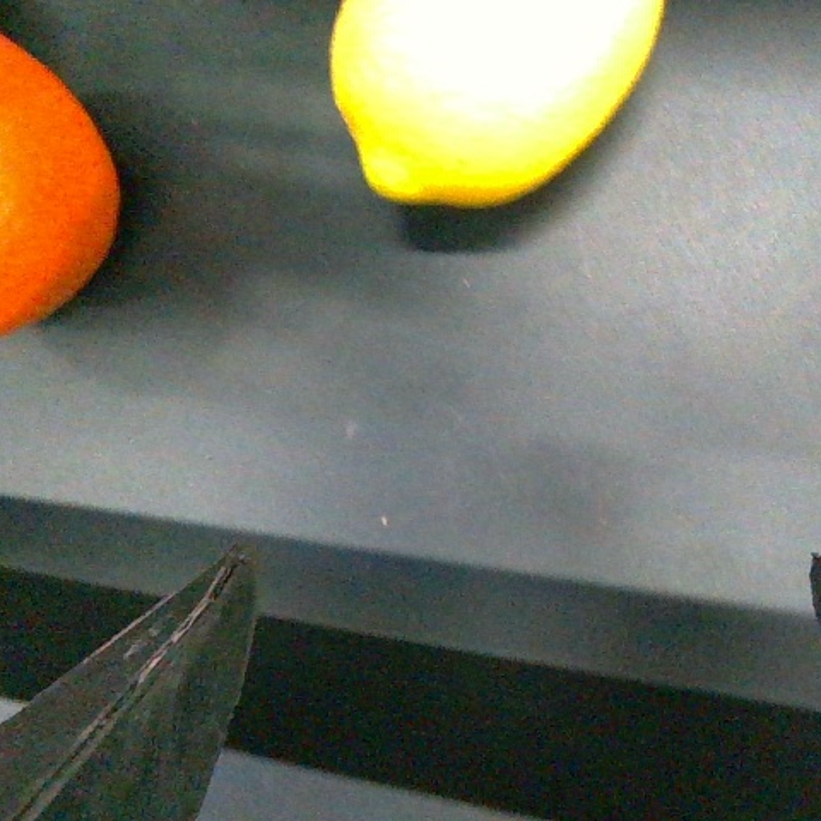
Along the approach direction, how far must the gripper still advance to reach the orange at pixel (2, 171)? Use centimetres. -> About 9.0cm, forward only.
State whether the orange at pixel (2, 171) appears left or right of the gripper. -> Left, I think.
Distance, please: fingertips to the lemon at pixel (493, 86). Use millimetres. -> roughly 102mm
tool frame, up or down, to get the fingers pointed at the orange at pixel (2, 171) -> The gripper should go up.
